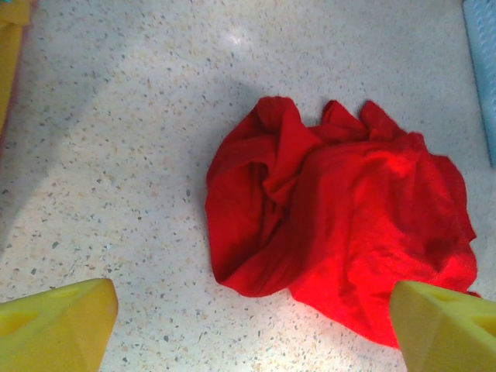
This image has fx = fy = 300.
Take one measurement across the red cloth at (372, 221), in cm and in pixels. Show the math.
Actual span ≈ 24.3 cm
Edge pixels: (211, 164), (474, 257)
Span in the image = √((474 - 211)² + (257 - 164)²) = 279 px
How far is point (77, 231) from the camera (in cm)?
19.8
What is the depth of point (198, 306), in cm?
22.1
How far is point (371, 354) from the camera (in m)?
0.28
